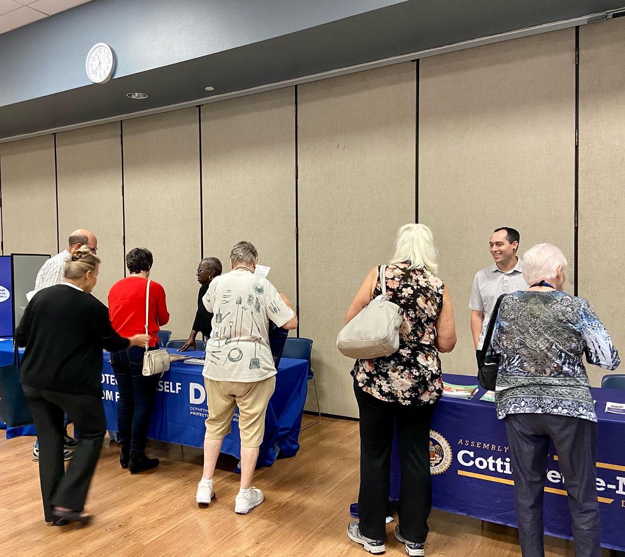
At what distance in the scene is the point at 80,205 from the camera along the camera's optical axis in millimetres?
6680

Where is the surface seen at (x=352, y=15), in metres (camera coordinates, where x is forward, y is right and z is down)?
(3.49, 0.28, -1.86)

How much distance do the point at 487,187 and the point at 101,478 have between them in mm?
3728

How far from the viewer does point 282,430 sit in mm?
3721

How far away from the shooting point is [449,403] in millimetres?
2568

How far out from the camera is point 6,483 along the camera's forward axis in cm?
341

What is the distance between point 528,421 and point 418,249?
0.92 metres

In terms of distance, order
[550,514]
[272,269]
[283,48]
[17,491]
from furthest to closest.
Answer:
1. [272,269]
2. [283,48]
3. [17,491]
4. [550,514]

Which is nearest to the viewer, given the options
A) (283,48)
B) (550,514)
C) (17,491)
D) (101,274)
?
(550,514)

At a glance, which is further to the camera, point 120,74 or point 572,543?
point 120,74

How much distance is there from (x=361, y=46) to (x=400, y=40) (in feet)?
1.03

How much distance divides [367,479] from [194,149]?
14.4 ft

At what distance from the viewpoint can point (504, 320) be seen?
7.06 feet

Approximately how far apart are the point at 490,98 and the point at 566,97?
573 mm

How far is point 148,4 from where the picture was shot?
4.41 metres

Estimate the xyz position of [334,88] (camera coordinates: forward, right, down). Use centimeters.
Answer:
(483, 21, -186)

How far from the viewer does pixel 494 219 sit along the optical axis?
4.13 metres

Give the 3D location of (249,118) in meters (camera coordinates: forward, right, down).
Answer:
(5.32, -0.68, -1.73)

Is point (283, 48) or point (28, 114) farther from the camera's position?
point (28, 114)

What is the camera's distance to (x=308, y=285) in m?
5.07

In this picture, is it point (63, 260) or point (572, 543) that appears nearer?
point (572, 543)

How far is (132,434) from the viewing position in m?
3.62

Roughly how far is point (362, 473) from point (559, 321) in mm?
1223
